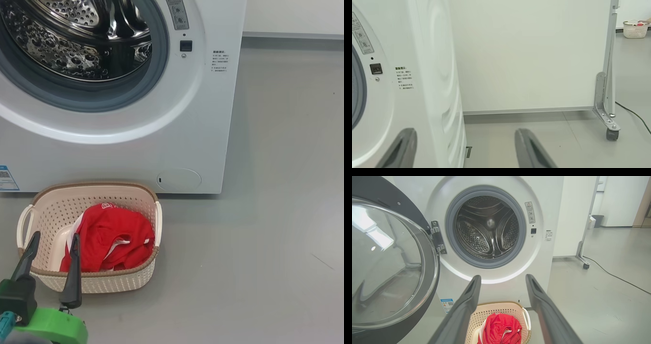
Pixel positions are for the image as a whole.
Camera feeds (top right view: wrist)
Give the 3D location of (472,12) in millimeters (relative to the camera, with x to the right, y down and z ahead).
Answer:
(-115, -271, 986)

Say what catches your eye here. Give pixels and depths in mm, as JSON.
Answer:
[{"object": "caster", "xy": [610, 133], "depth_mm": 1018}, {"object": "white washing machine", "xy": [431, 57], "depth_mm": 524}]

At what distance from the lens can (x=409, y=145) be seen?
3.54 inches

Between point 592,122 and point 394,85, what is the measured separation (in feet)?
3.111

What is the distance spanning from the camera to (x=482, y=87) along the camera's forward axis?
1.108 m

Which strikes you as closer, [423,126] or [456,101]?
[423,126]

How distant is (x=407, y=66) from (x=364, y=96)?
0.415ft

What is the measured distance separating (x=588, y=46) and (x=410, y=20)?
2.610 ft

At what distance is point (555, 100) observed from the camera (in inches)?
44.87

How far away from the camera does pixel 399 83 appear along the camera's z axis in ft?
1.478

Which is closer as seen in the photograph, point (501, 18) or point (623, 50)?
point (501, 18)

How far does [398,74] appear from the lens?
445mm

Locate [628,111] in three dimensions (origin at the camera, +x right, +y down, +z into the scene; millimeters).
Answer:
(570, 127, 1253)

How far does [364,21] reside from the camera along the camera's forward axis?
0.425m

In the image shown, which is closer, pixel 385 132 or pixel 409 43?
pixel 409 43

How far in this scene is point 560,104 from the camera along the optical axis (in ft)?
3.769

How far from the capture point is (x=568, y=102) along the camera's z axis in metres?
1.146

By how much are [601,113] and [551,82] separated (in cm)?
24.2
